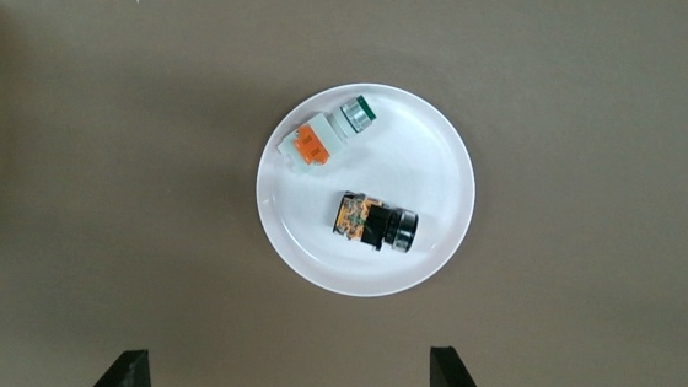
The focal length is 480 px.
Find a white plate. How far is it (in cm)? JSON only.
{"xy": [409, 162], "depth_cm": 40.8}
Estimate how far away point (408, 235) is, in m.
0.394
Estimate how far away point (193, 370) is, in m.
0.475
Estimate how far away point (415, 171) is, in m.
0.408
